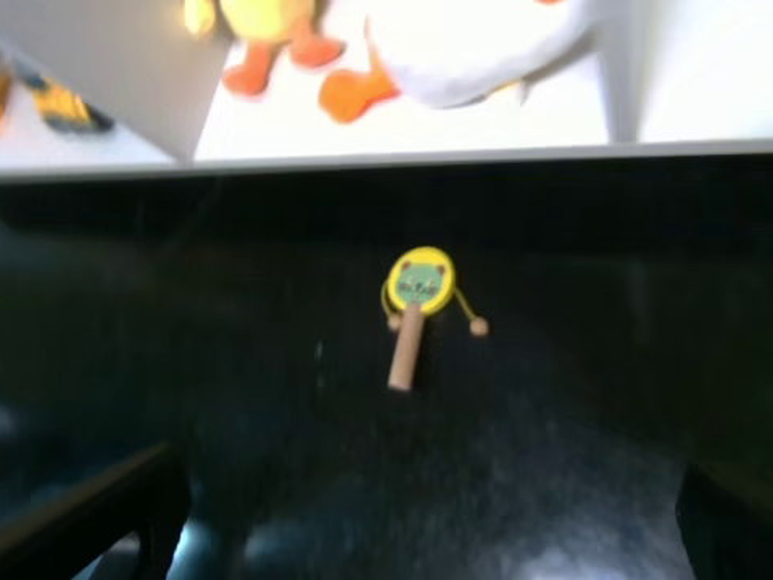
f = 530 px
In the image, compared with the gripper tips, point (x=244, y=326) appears higher.
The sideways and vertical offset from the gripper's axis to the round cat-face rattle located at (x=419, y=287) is 0.020 m to the left and 0.098 m down.
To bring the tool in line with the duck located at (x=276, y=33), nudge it left.
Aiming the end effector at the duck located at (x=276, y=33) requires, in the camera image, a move up.
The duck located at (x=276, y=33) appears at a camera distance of 0.358 m.
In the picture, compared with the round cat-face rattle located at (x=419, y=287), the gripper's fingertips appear lower.
